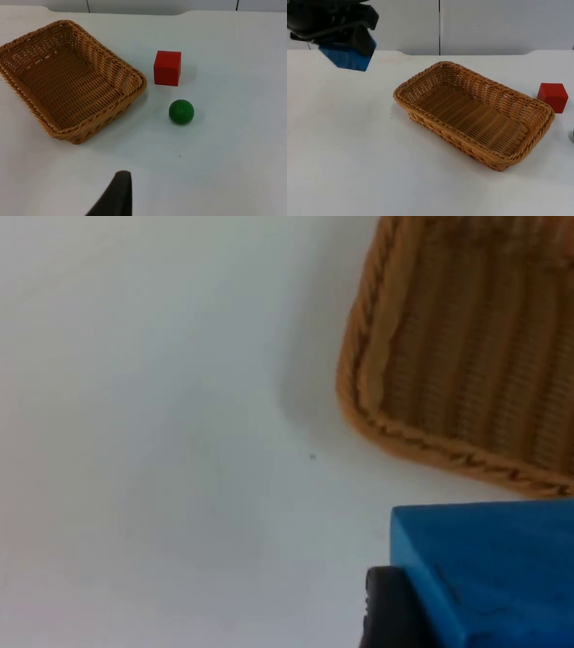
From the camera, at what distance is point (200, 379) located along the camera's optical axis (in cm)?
36.5

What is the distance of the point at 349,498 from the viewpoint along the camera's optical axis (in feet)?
1.145

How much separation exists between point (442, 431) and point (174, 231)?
213mm

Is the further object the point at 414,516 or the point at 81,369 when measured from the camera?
the point at 81,369

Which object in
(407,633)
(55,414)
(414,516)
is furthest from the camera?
(55,414)

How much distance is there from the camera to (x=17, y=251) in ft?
1.248

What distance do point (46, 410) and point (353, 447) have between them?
18.4cm

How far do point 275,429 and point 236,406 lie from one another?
0.028m

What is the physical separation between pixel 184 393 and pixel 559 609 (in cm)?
29.8

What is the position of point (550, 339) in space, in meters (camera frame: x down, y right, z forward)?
(-0.058, 0.164, 0.369)

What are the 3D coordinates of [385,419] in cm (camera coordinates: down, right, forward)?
(-0.6, 4.9, 29.2)

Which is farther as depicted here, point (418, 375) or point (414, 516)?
point (418, 375)

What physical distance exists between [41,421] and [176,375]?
82 mm

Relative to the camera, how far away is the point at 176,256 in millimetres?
385

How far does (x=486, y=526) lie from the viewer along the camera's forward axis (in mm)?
112

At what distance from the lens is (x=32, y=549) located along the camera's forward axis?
33.3 cm

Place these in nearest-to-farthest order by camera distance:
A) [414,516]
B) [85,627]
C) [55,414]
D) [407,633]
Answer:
1. [407,633]
2. [414,516]
3. [85,627]
4. [55,414]

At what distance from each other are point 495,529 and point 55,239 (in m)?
0.359

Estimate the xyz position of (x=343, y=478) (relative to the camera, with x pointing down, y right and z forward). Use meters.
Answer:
(0.028, 0.034, 0.352)

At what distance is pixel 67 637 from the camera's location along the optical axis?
1.054 ft

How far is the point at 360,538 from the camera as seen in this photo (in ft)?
1.125

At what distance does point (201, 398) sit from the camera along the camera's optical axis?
36.2 cm

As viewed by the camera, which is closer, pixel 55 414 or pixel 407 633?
pixel 407 633
